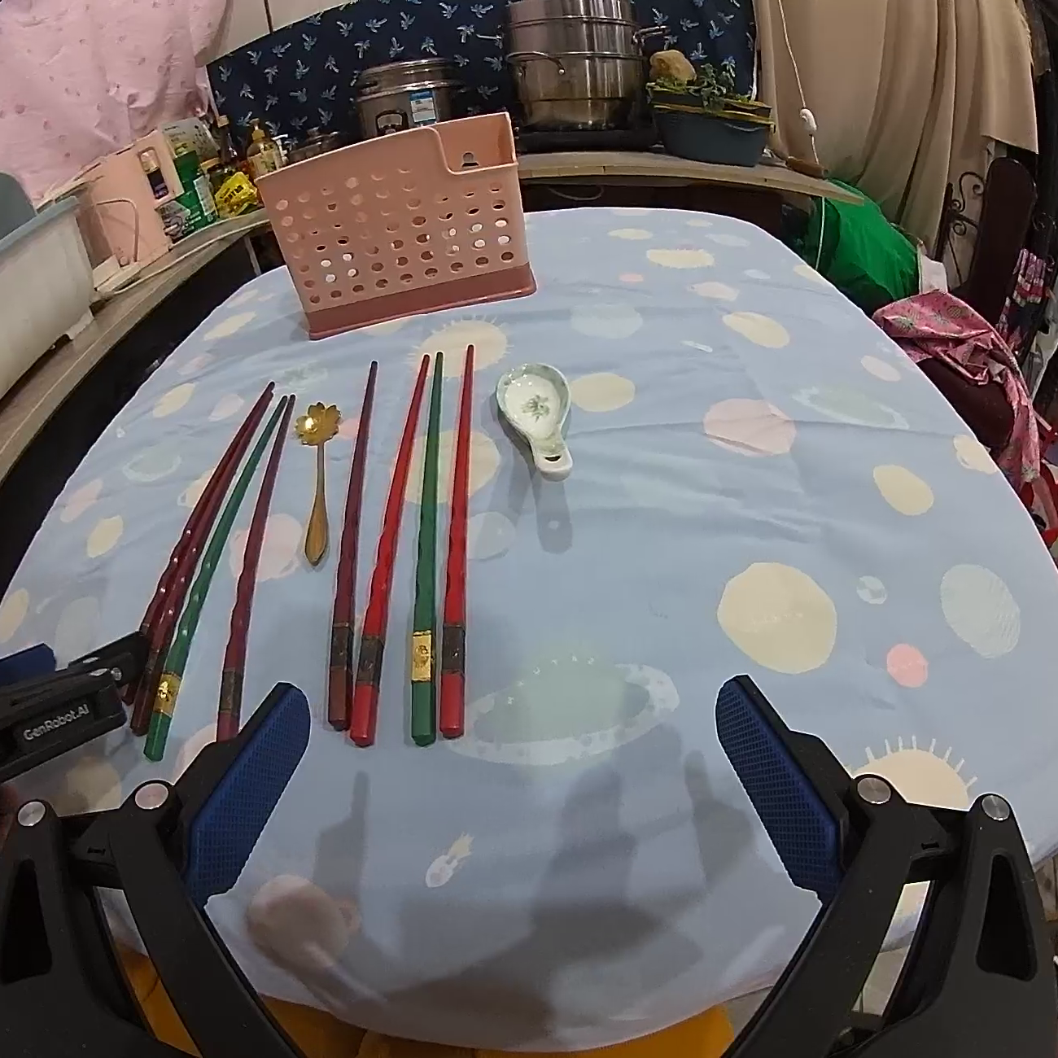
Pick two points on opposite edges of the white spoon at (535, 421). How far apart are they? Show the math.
True span ≈ 3.1 cm
Endpoints: (503, 423), (566, 421)
Apparent span = √((566 − 503)² + (423 − 421)²) = 63 px
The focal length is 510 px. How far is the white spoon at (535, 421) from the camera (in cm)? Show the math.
Distance = focal length × true span ÷ apparent span = 510 × 3.1 ÷ 63 = 25.1 cm
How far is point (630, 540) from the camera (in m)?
0.195
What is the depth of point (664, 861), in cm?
12.1
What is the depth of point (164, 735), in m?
0.160
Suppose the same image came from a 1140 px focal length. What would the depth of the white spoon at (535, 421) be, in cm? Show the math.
Distance = focal length × true span ÷ apparent span = 1140 × 3.1 ÷ 63 = 56.1 cm
